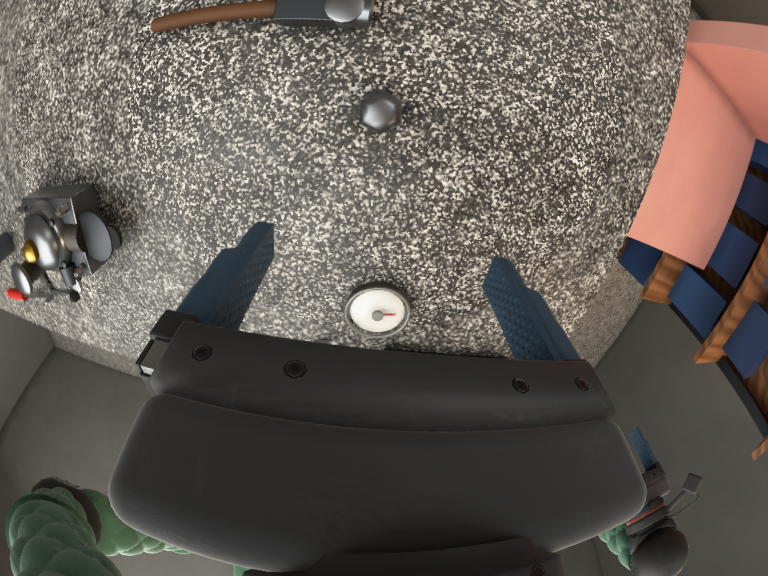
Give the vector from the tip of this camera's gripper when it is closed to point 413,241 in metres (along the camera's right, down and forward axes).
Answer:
(0.036, -0.041, 0.227)

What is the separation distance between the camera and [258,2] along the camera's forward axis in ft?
0.621

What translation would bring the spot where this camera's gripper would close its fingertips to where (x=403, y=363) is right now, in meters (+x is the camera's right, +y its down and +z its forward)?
(0.004, 0.033, -0.087)

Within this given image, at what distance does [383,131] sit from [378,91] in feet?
0.142

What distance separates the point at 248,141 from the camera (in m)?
0.297

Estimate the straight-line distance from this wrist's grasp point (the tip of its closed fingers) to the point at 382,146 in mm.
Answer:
209

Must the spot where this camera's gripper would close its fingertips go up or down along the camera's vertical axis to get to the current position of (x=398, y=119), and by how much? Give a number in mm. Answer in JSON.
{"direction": "up", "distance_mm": 154}

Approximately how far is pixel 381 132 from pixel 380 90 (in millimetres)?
45

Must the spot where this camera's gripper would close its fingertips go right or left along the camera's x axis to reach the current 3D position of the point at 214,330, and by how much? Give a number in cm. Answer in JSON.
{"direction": "left", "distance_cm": 3.9}

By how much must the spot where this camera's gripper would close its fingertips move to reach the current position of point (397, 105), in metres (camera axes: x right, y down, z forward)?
(0.013, -0.166, 0.119)

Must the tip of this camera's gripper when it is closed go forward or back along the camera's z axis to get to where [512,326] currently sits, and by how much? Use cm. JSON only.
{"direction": "back", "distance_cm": 2.7}

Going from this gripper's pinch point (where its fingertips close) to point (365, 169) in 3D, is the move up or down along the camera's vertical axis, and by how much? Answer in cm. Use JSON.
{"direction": "up", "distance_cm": 11.5}

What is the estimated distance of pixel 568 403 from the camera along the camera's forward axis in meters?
0.061

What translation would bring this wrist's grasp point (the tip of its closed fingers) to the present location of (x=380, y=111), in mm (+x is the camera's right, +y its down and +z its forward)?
(-4, -159, 120)

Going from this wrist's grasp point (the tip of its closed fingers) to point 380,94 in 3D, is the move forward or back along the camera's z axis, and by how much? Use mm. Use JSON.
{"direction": "forward", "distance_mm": 111}

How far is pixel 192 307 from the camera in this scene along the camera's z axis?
8.2 centimetres

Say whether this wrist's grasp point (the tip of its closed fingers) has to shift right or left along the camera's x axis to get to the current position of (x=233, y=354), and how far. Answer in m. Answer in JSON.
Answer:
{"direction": "left", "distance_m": 0.032}

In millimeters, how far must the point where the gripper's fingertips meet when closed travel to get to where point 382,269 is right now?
250

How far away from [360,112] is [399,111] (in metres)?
0.039

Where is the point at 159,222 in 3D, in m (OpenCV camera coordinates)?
(-0.312, -0.091, 0.343)
